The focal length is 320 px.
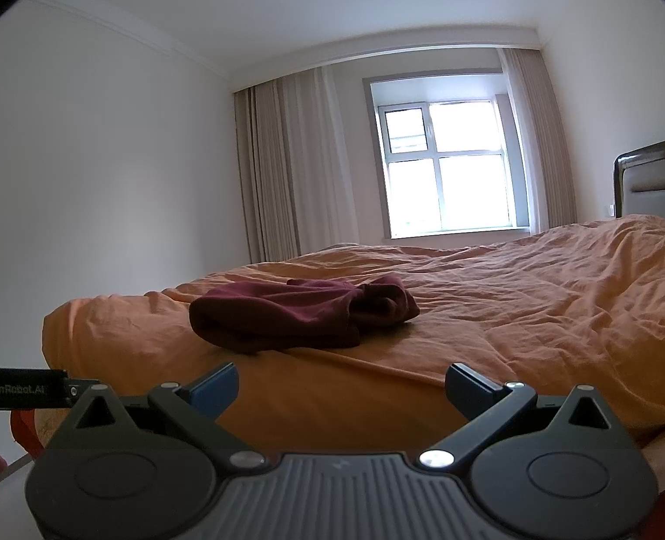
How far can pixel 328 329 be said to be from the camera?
0.340 metres

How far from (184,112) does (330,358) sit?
9.200ft

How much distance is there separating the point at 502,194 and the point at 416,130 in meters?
1.186

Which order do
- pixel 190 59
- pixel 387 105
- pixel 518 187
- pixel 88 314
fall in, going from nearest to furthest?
pixel 88 314 → pixel 190 59 → pixel 518 187 → pixel 387 105

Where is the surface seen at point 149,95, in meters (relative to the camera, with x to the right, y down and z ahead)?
(-1.395, -1.341, 1.912)

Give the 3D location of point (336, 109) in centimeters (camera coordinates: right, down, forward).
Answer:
(2.7, -161.9, 297.4)

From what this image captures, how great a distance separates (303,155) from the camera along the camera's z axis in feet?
10.106

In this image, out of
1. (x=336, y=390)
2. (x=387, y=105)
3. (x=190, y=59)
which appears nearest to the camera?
(x=336, y=390)

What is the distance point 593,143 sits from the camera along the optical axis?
5.861 feet

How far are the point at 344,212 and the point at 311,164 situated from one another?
0.590 m

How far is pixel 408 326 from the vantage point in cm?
39.7

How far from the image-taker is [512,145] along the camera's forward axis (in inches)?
112.55

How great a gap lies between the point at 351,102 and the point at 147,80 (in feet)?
6.414

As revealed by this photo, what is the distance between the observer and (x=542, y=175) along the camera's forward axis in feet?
7.927

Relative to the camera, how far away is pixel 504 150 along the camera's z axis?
2.935 m

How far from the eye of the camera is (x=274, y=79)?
301.4cm

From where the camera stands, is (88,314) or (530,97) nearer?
(88,314)

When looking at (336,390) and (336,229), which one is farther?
(336,229)

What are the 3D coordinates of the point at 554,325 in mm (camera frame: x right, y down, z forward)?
(260, 62, 312)

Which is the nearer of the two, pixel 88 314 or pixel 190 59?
pixel 88 314

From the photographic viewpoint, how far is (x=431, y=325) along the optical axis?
1.295 feet

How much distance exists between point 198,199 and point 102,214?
1.015 metres

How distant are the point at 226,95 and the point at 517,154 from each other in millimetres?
3122
